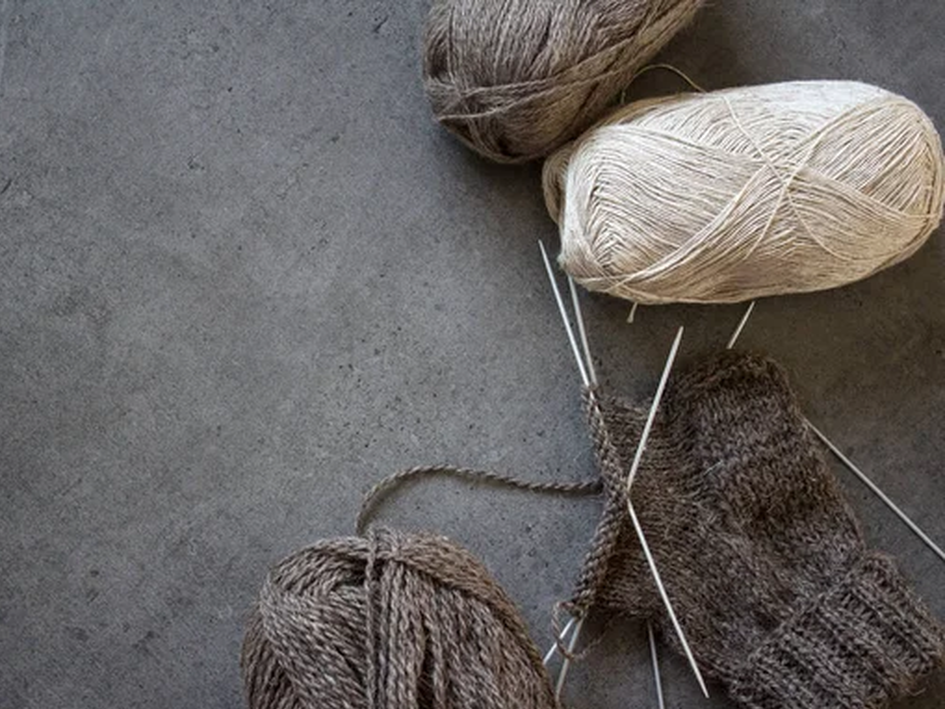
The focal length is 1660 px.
> Find the depth of the metal knitting needle at (635, 463).
The camera is 0.683m from the metal knitting needle at (635, 463).
> Range to the spot at (528, 283)?
0.708m from the camera.
> Find the distance between the spot at (173, 95) and the camera.
Its depth is about 0.711m.
